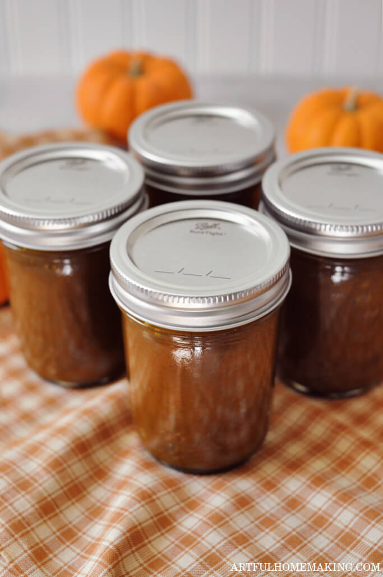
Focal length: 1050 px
What's the canning jar lid ring seen at <184, 257>'s width? Report lengths in inches. Use a full sentence.

The physical width of the canning jar lid ring seen at <184, 257> comes out to 2.9 inches.

Judging by the image, how wide do you think the small orange pumpkin seen at <127, 89> is? Report lengths in inches. Use a full sentence.

The real-world width of the small orange pumpkin seen at <127, 89> is close to 2.8 inches.

whats closer to the camera the small orange pumpkin seen at <127, 89> or the canning jar lid ring seen at <184, 257>
Use a full sentence.

Of the small orange pumpkin seen at <127, 89> and the canning jar lid ring seen at <184, 257>, the lower depth value goes to the canning jar lid ring.

